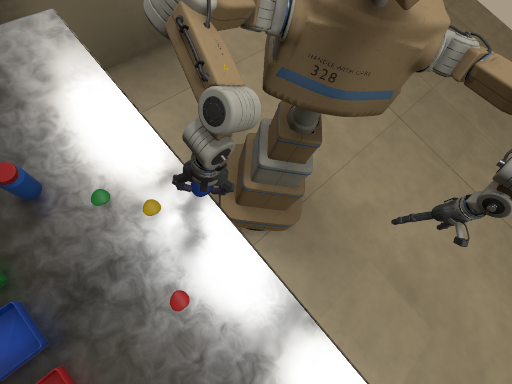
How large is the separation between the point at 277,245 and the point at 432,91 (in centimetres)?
219.3

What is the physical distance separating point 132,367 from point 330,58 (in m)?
0.96

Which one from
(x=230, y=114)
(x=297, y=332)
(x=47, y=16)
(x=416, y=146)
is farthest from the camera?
(x=416, y=146)

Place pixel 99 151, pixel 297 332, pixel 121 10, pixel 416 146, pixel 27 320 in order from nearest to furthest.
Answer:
pixel 27 320, pixel 297 332, pixel 99 151, pixel 121 10, pixel 416 146

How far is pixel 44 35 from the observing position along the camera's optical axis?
1033 millimetres

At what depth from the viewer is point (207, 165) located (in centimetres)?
45.3

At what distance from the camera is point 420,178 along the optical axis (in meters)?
2.26

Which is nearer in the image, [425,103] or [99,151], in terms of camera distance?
[99,151]

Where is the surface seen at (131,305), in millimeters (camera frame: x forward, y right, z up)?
(788, -351, -320)

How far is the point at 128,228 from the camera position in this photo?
858mm

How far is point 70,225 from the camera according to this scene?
82.7cm

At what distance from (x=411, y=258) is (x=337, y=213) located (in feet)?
2.02

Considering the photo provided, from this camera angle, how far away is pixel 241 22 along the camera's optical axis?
2.006ft

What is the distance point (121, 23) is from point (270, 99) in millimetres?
1128

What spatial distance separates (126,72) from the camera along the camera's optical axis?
2037 mm

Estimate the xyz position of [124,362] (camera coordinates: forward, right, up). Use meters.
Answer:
(0.739, -0.348, -0.451)

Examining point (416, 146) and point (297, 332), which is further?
point (416, 146)

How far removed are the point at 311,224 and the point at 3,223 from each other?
157.9 centimetres

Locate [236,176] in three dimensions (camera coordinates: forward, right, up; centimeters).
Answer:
(171.0, -11.9, 9.5)

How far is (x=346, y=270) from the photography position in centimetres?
185.6

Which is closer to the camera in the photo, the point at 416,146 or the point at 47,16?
the point at 47,16

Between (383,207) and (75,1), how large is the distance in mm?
2329

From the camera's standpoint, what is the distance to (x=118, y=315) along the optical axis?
773 mm
